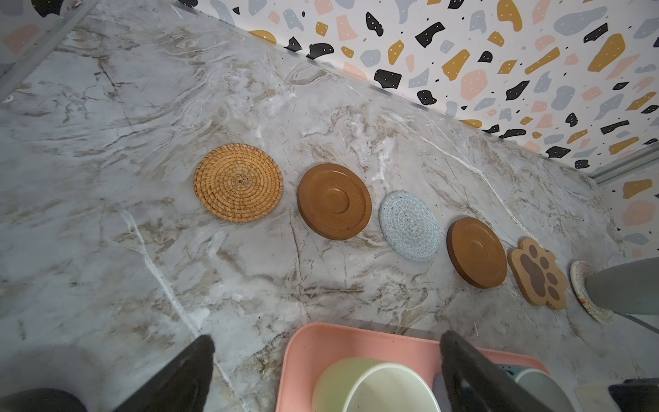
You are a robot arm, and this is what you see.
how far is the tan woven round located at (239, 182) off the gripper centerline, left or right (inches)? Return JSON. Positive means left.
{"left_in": 4.2}

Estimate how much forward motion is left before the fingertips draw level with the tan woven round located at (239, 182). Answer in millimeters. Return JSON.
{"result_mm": 223}

